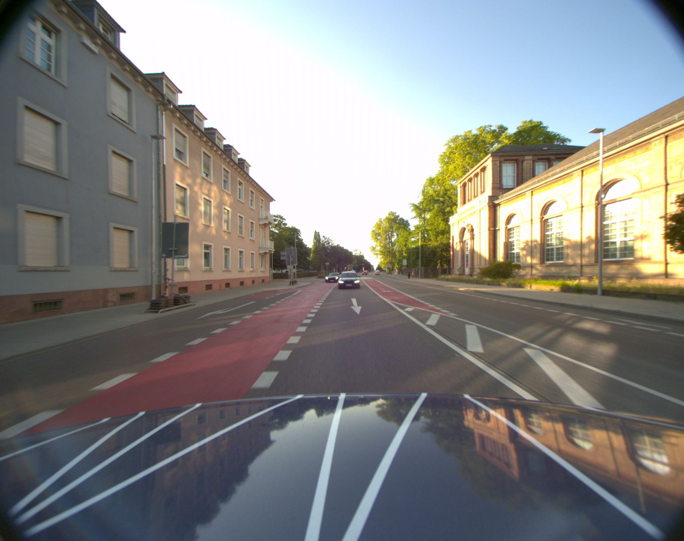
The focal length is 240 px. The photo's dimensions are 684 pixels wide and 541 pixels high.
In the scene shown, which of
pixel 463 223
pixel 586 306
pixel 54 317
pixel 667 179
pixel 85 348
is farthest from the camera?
pixel 463 223

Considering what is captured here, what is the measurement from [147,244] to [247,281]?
12483mm

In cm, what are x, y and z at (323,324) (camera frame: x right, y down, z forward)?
(-61, 161, 761)

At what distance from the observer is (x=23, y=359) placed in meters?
5.16

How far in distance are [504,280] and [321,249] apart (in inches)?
1630

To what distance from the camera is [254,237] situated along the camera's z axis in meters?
26.9

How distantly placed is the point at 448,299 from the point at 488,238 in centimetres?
2120

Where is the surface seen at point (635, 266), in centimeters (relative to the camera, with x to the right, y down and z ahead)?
(1932, -45, 1588)

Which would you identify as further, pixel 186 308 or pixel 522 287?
pixel 522 287

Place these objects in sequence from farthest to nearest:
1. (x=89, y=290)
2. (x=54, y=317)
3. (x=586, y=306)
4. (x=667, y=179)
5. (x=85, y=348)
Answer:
(x=667, y=179), (x=586, y=306), (x=89, y=290), (x=54, y=317), (x=85, y=348)

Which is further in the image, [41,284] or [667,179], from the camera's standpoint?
[667,179]

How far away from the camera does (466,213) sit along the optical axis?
35.5m

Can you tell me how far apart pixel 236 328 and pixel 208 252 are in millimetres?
13452

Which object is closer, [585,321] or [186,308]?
[585,321]

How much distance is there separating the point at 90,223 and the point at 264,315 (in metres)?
8.07

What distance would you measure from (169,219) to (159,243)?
180cm

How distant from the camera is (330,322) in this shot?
790 cm

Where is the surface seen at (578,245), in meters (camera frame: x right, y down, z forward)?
(19.20, -2.22, 19.64)

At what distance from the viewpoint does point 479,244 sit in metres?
32.4

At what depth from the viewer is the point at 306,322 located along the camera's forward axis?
315 inches

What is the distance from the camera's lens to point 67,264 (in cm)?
896

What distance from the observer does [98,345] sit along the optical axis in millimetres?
6111

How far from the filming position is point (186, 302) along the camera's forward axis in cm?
1131
